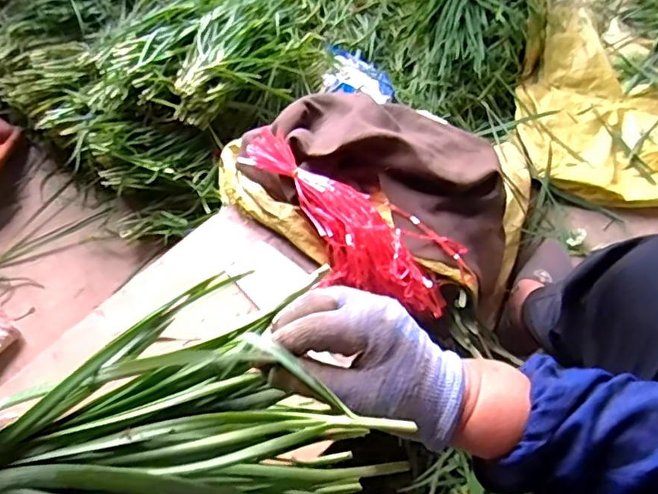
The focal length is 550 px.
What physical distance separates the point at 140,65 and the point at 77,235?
1.193ft

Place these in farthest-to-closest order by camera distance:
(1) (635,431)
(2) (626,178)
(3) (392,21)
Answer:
(3) (392,21), (2) (626,178), (1) (635,431)

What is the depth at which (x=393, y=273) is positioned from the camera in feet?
2.268

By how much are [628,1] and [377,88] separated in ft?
2.162

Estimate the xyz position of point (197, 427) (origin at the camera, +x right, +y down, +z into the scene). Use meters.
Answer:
(-0.077, 0.106, 0.324)

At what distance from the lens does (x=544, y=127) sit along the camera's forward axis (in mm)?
1087

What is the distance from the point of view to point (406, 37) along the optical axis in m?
1.226

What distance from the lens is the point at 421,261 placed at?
0.705 metres

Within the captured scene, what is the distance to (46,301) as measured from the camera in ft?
3.524

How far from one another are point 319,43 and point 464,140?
1.978ft

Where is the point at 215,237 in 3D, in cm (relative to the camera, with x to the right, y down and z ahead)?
(-15.8, -1.2, 77.7)

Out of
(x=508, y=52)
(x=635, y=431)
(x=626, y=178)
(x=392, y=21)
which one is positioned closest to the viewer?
(x=635, y=431)

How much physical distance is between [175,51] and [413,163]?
578 millimetres

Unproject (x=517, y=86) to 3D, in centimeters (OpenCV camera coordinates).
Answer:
(38.8, -33.0, 113.7)

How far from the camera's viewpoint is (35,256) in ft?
3.692

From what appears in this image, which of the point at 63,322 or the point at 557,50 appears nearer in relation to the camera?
the point at 63,322

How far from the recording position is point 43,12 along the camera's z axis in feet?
3.915

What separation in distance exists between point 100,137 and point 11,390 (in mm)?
497

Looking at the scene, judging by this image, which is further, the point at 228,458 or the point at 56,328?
the point at 56,328

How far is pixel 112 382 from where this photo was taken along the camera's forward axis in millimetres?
341

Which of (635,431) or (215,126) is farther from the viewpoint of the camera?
(215,126)

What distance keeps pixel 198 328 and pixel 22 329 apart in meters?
0.515

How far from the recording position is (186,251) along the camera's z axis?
0.772 meters
